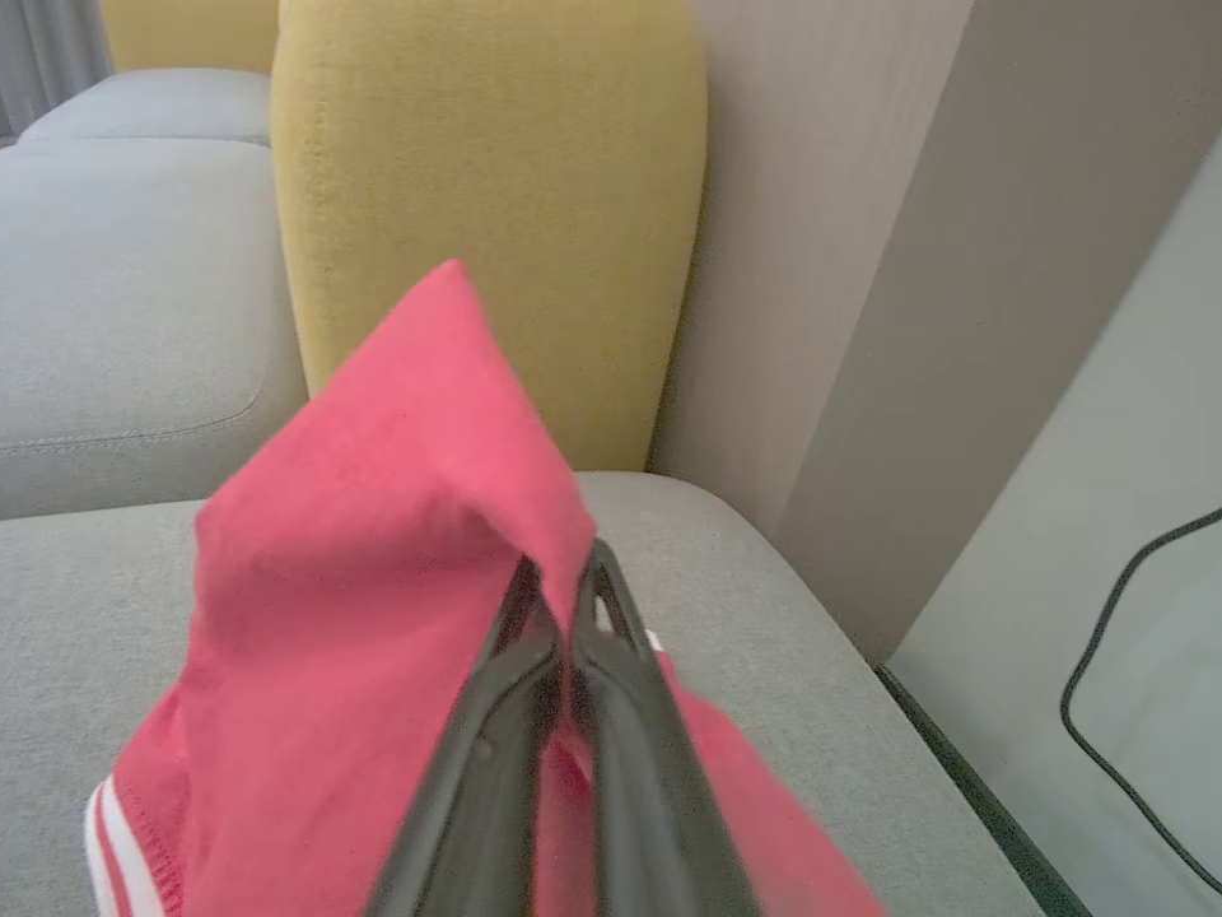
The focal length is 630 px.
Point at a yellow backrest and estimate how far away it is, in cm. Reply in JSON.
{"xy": [488, 122], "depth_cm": 38.7}
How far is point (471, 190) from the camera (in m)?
0.41
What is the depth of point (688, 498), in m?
0.47
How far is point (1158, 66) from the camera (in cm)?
32.3
